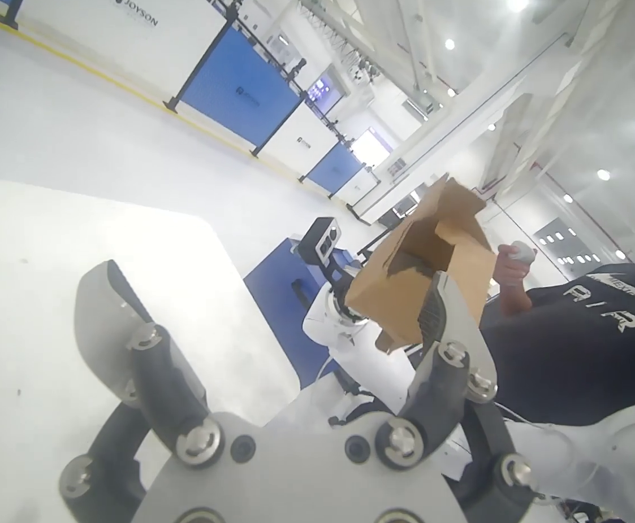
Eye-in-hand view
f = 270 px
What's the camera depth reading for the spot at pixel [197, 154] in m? ~2.72 m
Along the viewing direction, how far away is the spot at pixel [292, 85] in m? ~3.49 m
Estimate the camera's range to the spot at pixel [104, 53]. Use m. ~2.27 m
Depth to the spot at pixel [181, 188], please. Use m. ~2.14 m
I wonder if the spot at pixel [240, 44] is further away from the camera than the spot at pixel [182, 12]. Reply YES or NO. YES
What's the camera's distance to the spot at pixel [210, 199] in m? ~2.38 m
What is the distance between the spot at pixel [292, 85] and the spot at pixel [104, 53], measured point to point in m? ~2.09 m
